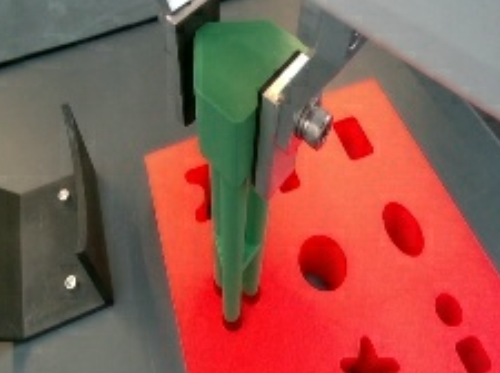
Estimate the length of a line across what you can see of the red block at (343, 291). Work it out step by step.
Real size ≈ 22.8 cm
Edge pixels: (177, 324), (489, 262)
Size in pixels = √((489 − 177)² + (324 − 262)²) = 318 px
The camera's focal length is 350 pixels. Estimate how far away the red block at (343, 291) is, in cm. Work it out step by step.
Distance from the camera = focal length × real size / size in pixels = 350 × 22.8 / 318 = 25.1 cm
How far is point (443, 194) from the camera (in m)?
0.275
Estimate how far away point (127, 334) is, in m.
0.291
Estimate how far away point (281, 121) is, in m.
0.116
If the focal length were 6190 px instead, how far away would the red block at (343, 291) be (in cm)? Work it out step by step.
Distance from the camera = focal length × real size / size in pixels = 6190 × 22.8 / 318 = 443.8 cm
